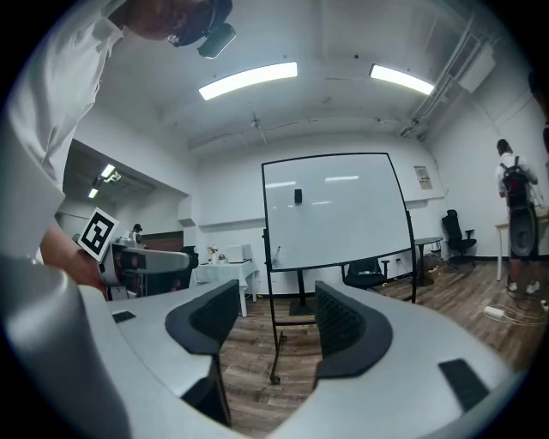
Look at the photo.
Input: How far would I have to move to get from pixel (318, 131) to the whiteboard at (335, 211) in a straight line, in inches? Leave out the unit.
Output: 90.3
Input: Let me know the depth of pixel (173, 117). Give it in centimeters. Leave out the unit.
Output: 162.3
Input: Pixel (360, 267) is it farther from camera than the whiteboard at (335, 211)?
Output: Yes.
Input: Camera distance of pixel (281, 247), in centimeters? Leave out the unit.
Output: 95.9
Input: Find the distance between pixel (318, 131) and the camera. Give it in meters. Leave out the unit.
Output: 2.354
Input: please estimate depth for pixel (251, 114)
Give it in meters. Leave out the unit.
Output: 2.009
